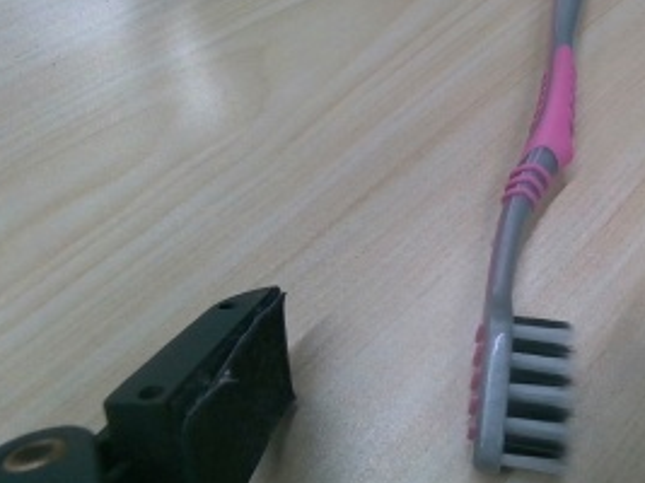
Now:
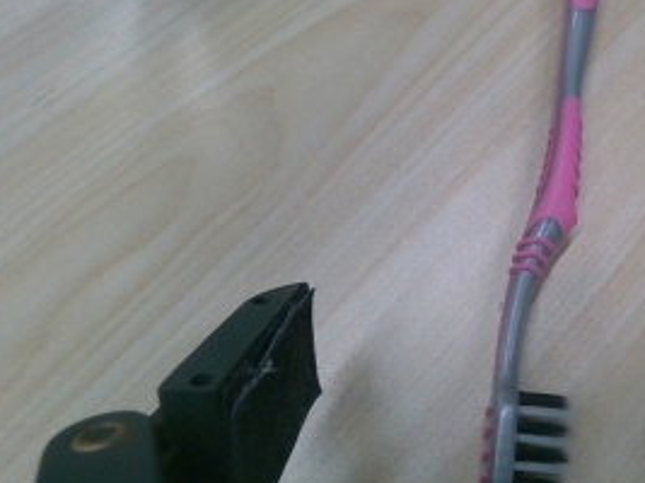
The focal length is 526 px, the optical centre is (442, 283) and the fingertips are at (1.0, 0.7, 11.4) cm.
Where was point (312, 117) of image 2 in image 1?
[301, 72]
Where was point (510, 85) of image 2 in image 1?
[502, 49]
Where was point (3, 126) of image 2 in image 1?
out of view
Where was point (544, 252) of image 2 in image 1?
[540, 180]
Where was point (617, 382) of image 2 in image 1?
[623, 317]
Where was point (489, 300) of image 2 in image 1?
[480, 235]
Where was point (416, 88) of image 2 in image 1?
[408, 50]
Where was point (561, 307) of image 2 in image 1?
[560, 241]
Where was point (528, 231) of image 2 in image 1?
[523, 160]
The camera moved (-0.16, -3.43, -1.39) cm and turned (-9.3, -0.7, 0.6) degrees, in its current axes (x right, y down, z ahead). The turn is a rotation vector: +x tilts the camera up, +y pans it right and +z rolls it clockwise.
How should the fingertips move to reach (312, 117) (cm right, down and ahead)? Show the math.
In image 1: (301, 72)
Lens distortion: small
Without the rotation = (301, 72) rotated by (9.3, 0.7, -0.6) degrees = (293, -32)
Shift in y = -32 - 117 = -149 px
Pixels from centre = -32 - 283 = -315 px
Depth = (focal length * move down - pixels from centre * move ahead) / shift = (526 * (-3.43) - (-315) * (-1.39)) / (-149) = (-1804.18 - 437.85) / (-149) = -2242.03 / (-149) = 15.0 cm
Right of the camera = (x - centre x) * depth / focal length = (312 - 442) * 15.0 / 526 = -3.7 cm
Down from the camera = (y - centre y) * depth / focal length = (117 - 283) * 15.0 / 526 = -4.7 cm
From the fingertips = (right, down, depth) - fingertips = (-3.7, -4.7, 15.0) - (1.0, 0.7, 11.4) = (-4.7, -5.4, 3.6) cm
Between the fingers? no
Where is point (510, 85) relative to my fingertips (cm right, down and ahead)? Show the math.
In image 1: (502, 49)
Lens distortion: small
Without the rotation = (502, 49) rotated by (9.3, 0.7, -0.6) degrees = (511, -64)
Shift in y = -64 - 85 = -149 px
Pixels from centre = -64 - 283 = -347 px
Depth = (focal length * move down - pixels from centre * move ahead) / shift = (526 * (-3.43) - (-347) * (-1.39)) / (-149) = (-1804.18 - 482.33) / (-149) = -2286.51 / (-149) = 15.3 cm
Right of the camera = (x - centre x) * depth / focal length = (510 - 442) * 15.3 / 526 = 2.0 cm
Down from the camera = (y - centre y) * depth / focal length = (85 - 283) * 15.3 / 526 = -5.8 cm
From the fingertips = (right, down, depth) - fingertips = (2.0, -5.8, 15.3) - (1.0, 0.7, 11.4) = (1.0, -6.5, 3.9) cm
Between the fingers? no
